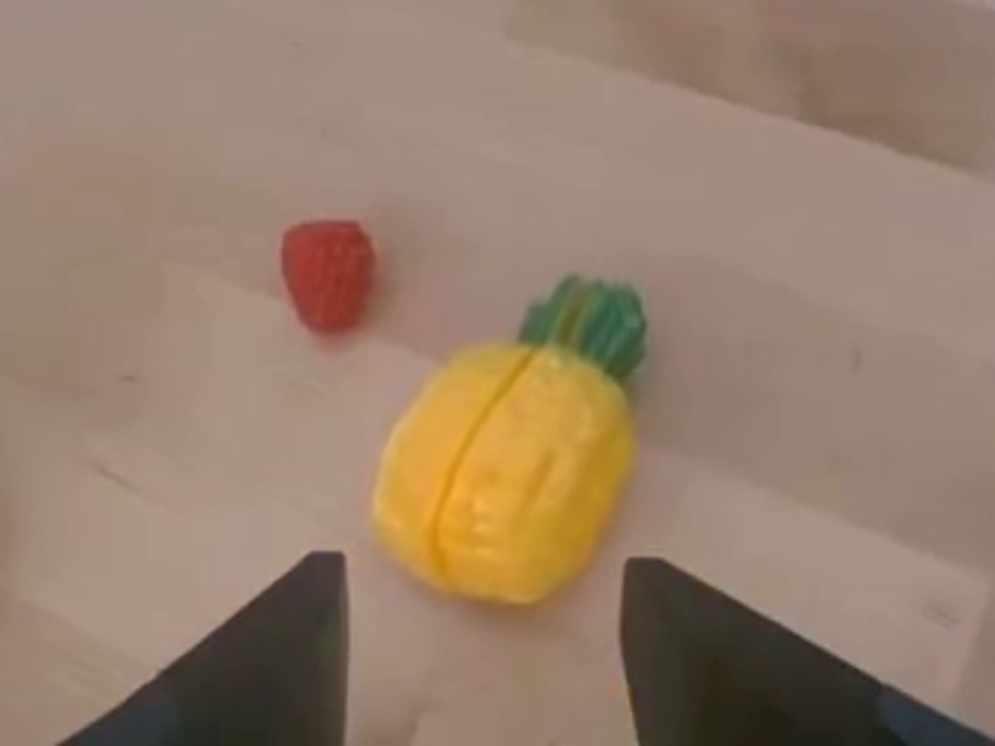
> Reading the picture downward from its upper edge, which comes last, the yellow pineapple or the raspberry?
The yellow pineapple
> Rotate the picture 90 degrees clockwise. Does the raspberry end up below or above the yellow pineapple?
Above
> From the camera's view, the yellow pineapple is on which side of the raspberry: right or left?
Right
